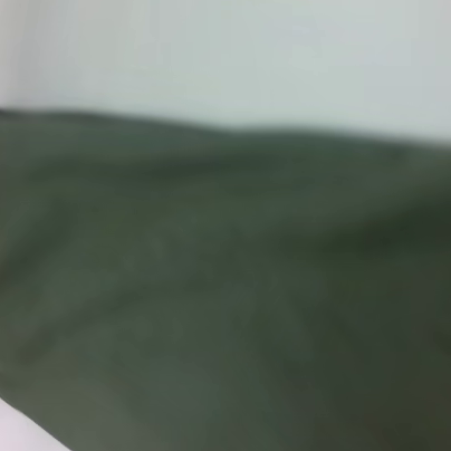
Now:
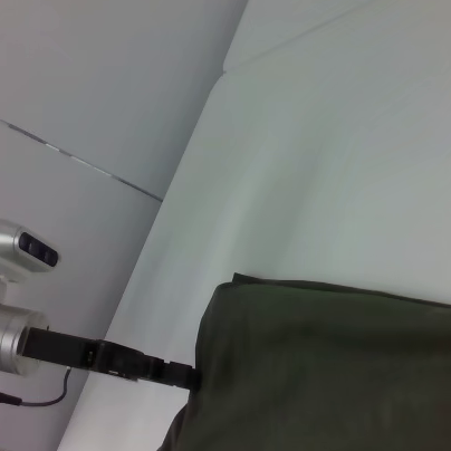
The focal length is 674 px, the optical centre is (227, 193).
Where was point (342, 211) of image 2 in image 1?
[119, 47]
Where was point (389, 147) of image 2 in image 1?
out of view
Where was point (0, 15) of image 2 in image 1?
out of view
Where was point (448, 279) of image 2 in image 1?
[223, 116]
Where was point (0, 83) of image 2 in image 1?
out of view
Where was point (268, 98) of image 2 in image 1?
out of view
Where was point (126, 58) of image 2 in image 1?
out of view
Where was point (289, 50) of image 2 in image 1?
out of view
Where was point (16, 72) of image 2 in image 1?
out of view
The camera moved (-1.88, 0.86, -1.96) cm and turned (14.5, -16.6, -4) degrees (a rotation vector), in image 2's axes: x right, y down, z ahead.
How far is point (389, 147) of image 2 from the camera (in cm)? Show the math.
In image 1: out of view, so can't triangulate
Estimated depth ≈ 54.3 cm
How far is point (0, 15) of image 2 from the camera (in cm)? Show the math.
In image 1: out of view, so can't triangulate
Estimated depth ≈ 95.0 cm
